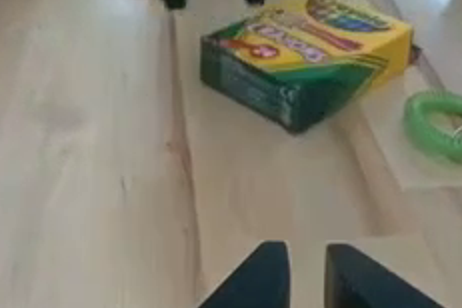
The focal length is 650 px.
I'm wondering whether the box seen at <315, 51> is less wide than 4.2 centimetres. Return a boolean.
false
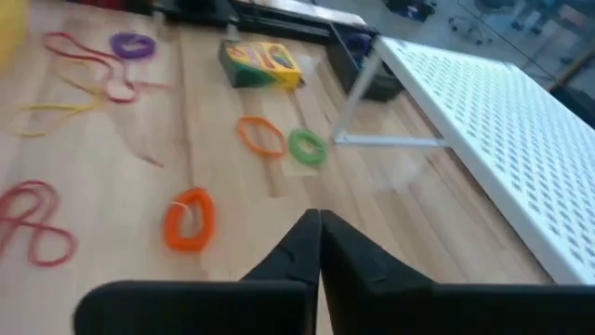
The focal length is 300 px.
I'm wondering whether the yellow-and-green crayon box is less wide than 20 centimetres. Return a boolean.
true
